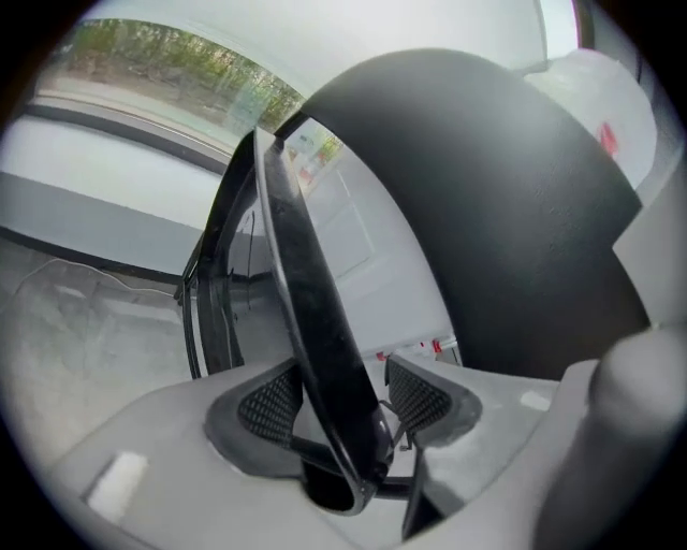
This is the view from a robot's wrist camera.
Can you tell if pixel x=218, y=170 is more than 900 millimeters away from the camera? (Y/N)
N.
